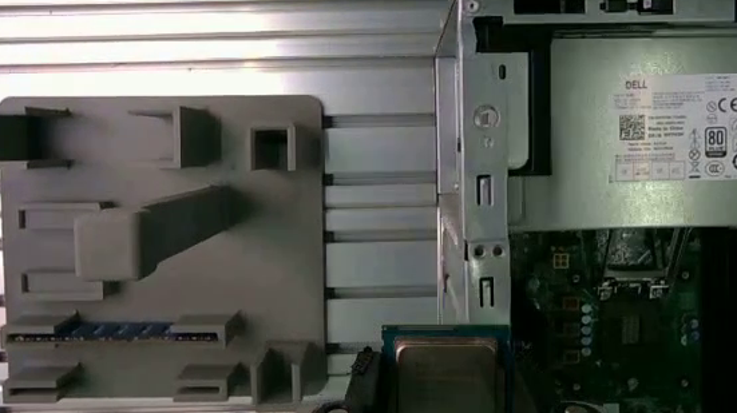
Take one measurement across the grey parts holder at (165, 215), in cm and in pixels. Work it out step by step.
Real span: about 21.7 cm
Edges: (4, 252), (322, 250)
Span in the image = sqrt((322 - 4)^2 + (252 - 250)^2) = 318 px
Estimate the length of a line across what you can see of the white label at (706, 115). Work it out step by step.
Real span: about 4.2 cm
Edges: (706, 75), (708, 179)
Span in the image = sqrt((708 - 706)^2 + (179 - 75)^2) = 104 px
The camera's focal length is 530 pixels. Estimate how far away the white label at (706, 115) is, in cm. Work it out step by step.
Distance = focal length * real span / span in the image = 530 * 4.2 / 104 = 21.4 cm
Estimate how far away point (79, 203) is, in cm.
35.0
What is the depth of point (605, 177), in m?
0.21
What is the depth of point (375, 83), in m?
0.36
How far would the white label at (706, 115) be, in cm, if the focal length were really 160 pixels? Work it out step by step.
Distance = focal length * real span / span in the image = 160 * 4.2 / 104 = 6.5 cm
